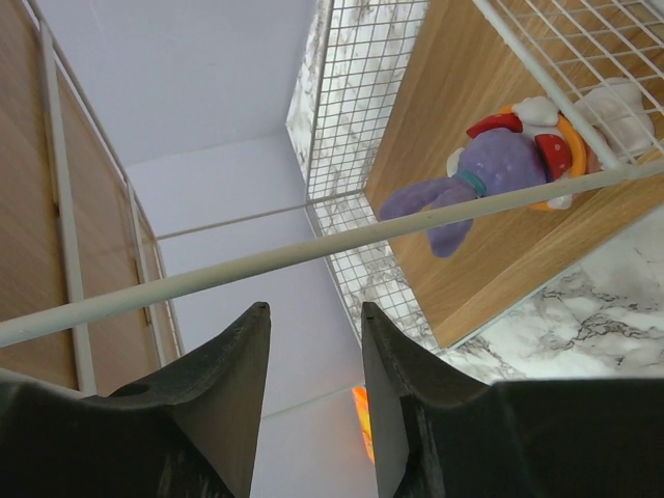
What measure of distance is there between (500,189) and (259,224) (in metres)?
0.585

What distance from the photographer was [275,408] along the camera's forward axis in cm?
64.9

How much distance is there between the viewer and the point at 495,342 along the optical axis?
0.327 metres

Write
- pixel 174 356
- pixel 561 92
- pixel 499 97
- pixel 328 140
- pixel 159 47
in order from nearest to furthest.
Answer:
1. pixel 561 92
2. pixel 499 97
3. pixel 174 356
4. pixel 159 47
5. pixel 328 140

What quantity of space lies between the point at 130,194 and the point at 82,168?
0.097m

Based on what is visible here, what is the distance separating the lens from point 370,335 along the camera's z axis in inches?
4.27

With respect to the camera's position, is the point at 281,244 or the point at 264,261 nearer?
the point at 264,261

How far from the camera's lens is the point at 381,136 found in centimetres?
40.8

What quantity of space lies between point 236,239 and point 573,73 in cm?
58.0

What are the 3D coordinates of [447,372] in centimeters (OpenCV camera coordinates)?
(2.2, 2.3, 7.8)

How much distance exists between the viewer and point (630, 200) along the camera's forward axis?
18.0 cm

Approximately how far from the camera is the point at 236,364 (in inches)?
3.45

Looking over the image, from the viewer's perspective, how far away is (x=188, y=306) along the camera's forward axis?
2.136ft

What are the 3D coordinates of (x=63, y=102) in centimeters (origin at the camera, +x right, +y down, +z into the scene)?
(-14.0, -7.7, 20.7)

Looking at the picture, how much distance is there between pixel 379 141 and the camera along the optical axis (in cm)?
41.6

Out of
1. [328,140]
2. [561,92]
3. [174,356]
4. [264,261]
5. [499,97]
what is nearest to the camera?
[264,261]

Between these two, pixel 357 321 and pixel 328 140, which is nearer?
pixel 328 140

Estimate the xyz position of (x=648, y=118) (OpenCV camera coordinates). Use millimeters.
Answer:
(126, -53, 161)

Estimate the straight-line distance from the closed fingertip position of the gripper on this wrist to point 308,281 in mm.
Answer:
559

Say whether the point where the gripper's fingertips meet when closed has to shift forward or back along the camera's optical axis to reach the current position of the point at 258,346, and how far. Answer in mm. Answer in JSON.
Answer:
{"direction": "back", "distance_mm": 37}

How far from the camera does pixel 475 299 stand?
31.1 cm

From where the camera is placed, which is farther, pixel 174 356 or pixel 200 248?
pixel 200 248

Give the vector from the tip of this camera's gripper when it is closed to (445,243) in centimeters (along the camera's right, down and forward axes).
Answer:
(4.7, -2.3, 0.0)

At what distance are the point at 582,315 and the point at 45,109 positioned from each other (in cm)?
30.0

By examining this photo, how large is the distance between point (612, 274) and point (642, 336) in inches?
1.35

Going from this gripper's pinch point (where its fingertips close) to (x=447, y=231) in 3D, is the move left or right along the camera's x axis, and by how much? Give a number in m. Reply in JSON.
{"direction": "right", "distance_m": 0.047}

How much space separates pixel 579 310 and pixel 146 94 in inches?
21.37
